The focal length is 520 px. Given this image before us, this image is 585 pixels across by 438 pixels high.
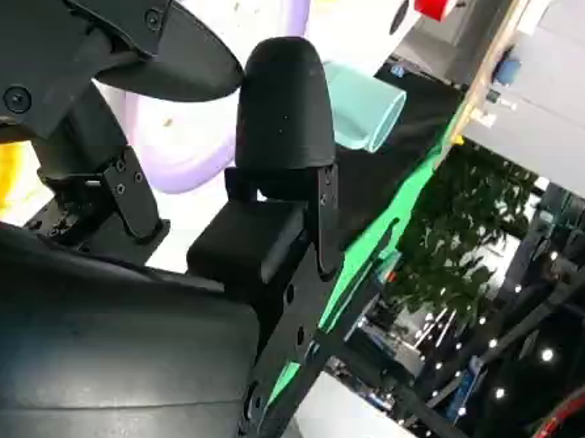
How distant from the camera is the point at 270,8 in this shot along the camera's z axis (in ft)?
1.241

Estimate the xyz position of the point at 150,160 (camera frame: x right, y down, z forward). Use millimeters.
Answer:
(-94, -39, 335)

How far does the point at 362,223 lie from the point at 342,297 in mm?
213

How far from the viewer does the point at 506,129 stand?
7.630 feet

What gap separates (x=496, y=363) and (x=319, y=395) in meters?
3.042

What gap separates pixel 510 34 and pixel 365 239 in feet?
4.269

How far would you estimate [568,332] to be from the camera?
429.6cm

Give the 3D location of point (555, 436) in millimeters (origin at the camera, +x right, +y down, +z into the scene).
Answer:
(2058, 1704, 4188)

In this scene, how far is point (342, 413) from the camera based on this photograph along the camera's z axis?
2145mm

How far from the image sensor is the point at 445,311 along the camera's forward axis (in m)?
4.303

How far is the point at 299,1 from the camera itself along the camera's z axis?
39.4 cm

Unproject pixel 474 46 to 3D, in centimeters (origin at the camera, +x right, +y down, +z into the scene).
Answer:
(70.6, -67.4, 199.8)

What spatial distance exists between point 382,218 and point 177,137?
747mm

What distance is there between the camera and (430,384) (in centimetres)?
484.5

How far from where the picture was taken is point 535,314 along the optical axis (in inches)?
172.11

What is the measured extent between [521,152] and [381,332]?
2562 millimetres

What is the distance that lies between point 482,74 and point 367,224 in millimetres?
1175

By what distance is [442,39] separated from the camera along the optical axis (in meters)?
2.041
